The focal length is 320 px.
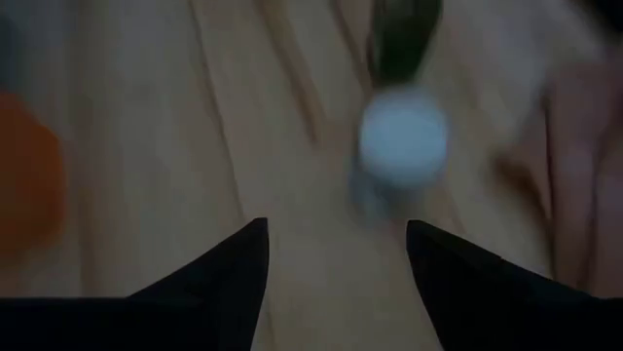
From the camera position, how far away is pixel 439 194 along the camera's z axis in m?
0.261

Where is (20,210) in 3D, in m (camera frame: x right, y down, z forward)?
(-0.221, 0.025, 0.237)

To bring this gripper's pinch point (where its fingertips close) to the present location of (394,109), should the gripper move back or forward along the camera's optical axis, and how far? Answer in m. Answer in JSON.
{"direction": "forward", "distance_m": 0.057}

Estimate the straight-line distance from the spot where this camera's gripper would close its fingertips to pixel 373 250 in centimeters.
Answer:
14.9

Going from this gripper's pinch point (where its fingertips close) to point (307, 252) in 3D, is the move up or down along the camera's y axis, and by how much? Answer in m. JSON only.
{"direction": "down", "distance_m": 0.041}

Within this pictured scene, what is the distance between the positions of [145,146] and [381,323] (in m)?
0.248

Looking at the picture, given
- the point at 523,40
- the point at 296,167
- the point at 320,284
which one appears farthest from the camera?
the point at 523,40

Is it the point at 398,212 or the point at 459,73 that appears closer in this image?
the point at 398,212

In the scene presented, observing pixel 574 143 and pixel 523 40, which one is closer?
pixel 574 143

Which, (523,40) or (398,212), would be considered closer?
(398,212)

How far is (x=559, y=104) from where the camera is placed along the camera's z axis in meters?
0.268

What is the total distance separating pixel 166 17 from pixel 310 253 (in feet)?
0.950

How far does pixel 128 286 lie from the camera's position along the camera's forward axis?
0.246 meters

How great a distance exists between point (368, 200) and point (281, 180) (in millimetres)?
74

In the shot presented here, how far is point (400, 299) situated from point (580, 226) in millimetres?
142

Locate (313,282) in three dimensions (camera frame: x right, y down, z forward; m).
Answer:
(0.000, 0.081, 0.242)

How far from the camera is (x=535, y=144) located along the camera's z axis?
0.848 ft

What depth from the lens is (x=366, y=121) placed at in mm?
166

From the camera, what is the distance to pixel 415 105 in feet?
0.546

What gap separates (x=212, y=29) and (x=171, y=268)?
238 millimetres

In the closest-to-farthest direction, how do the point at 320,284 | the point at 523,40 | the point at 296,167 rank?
the point at 320,284 → the point at 296,167 → the point at 523,40

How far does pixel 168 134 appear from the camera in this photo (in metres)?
0.289

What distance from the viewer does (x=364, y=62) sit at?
1.004 ft

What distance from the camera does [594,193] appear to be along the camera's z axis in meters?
0.237

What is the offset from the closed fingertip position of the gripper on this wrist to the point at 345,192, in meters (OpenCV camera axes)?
(0.016, -0.005, 0.155)

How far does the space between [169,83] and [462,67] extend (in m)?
0.283

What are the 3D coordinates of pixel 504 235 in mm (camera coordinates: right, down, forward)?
(151, 46, 248)
